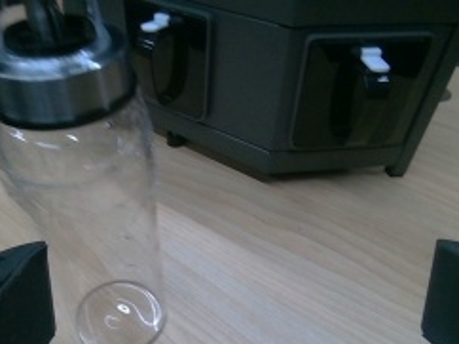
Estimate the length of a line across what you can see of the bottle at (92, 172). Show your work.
True size ≈ 5.4 cm
Opposite edges: (6, 186), (152, 163)
Apparent size = √((152 - 6)² + (186 - 163)²) = 148 px
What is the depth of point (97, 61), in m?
0.126
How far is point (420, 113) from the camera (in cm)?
30.3
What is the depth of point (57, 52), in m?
0.123
